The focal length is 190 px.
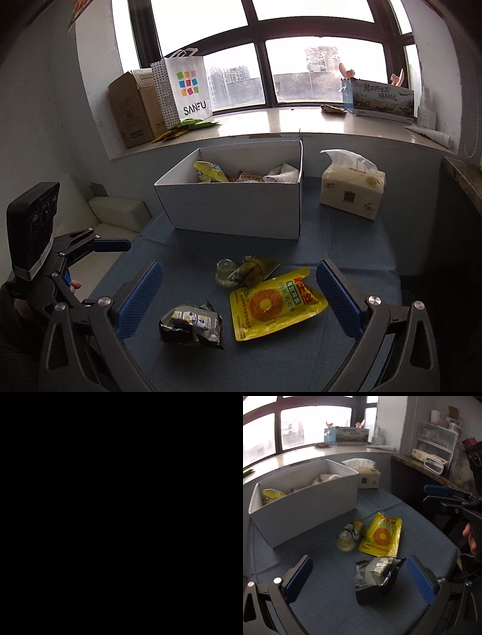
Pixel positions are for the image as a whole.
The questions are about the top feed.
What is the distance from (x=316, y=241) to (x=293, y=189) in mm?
117

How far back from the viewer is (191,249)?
365 millimetres

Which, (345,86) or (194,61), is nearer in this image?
(345,86)

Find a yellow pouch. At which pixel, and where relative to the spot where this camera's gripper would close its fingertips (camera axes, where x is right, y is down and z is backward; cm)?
(274, 305), offset (4.8, 9.2, -9.2)

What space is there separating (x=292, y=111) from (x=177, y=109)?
0.535 meters

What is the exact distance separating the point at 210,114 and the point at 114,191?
76.1 cm

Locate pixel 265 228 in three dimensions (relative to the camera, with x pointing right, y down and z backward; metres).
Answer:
(0.050, 0.035, -0.335)

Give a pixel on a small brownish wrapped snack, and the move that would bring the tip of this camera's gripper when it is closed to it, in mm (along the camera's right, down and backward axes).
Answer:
(259, 266), offset (30, 49, -135)

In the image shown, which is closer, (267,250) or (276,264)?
(276,264)

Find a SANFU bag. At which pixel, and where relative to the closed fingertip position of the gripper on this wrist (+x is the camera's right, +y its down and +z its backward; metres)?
[183,90], offset (-0.277, -0.644, -0.654)

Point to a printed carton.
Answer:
(383, 99)

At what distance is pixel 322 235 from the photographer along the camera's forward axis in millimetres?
321

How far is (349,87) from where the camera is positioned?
20.99 inches

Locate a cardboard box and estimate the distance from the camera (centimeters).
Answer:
(132, 108), 70.9 centimeters

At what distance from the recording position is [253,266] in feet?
0.851

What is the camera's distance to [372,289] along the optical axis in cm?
20.7

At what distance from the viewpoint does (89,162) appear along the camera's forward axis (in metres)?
0.889

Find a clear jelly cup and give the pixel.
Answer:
[224,271]

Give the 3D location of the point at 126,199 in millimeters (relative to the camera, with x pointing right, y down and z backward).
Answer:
(-628, -51, -915)

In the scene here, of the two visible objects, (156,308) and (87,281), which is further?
(87,281)

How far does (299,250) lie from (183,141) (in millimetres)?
504

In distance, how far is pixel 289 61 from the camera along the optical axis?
2.363 feet

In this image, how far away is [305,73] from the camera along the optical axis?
0.737 m
